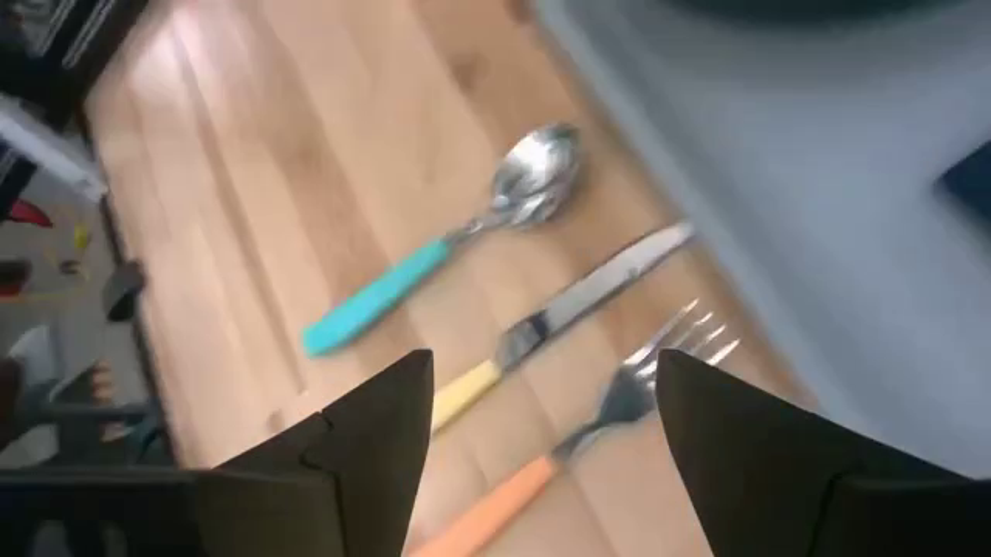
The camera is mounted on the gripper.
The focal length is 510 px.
Operator: If the jaws kept going straight ahead, would they pass within 0.9 centimetres of the spoon seen at (534, 177)? Write 1 for yes and 0 for no.
Robot: 0
Operator: Would the spoon seen at (534, 177) remain out ahead of the end effector after it moves 5.4 centimetres forward? Write 1 for yes and 0 for no.
Robot: 1
Operator: Tell me if the fork is further right than the fingers. Write 1 for yes and 0 for no.
Robot: 1
Operator: After going 13 centimetres forward, am I still short of the fork? Write 1 for yes and 0 for no.
Robot: 0
Operator: Sideways move to line up with the knife, please. Round it.
Robot: 5 centimetres to the right
Operator: Please estimate how far the knife lies ahead of the gripper tips along its pointing axis. Round it.
Robot: 11 centimetres
